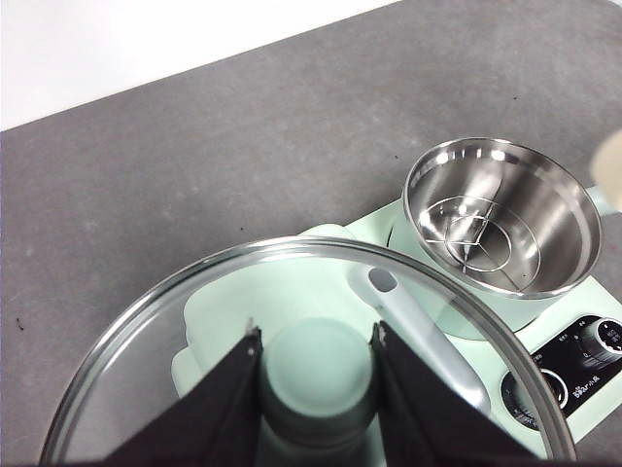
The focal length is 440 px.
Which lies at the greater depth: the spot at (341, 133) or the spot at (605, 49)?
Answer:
spot at (605, 49)
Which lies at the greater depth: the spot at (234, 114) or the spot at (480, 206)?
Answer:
spot at (234, 114)
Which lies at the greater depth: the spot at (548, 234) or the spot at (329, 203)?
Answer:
spot at (329, 203)
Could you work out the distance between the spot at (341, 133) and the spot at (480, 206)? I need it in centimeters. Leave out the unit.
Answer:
23.5
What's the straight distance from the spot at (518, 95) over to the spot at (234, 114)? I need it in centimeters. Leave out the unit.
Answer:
41.4
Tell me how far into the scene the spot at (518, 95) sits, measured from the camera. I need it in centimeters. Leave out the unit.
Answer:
65.4
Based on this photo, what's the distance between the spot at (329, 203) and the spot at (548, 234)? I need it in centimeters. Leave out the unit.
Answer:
23.4
